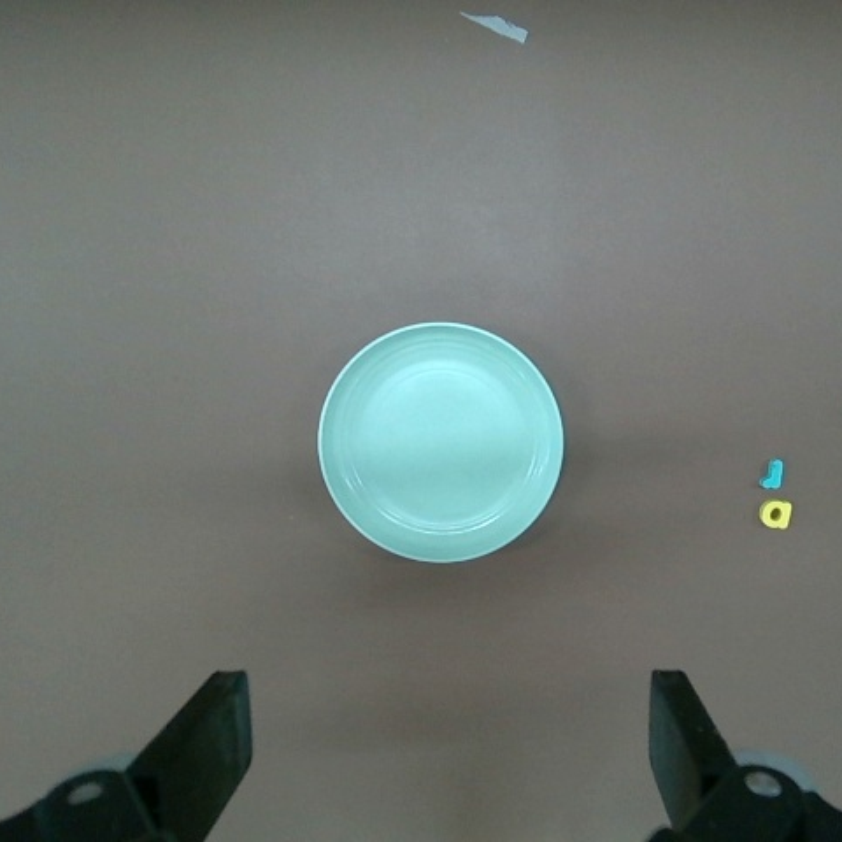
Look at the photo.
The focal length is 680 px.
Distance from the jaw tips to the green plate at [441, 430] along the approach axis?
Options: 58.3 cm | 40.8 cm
40.8 cm
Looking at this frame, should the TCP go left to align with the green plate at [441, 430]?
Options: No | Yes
Yes
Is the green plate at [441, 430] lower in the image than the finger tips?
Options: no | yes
no
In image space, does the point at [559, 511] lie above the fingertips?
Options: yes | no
yes
